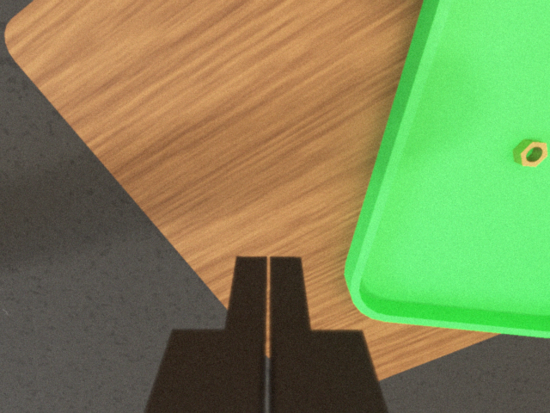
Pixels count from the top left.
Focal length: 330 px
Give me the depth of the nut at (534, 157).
The depth is 22.0 centimetres.

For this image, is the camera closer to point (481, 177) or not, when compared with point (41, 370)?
Yes.

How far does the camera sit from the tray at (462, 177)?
22.9 centimetres or so.

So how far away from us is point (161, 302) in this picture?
Estimated at 27.6 centimetres.

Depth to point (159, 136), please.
It's roughly 21.5 centimetres from the lens.

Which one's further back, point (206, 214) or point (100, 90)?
Point (206, 214) is deeper.

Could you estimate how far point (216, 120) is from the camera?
21.1 centimetres.

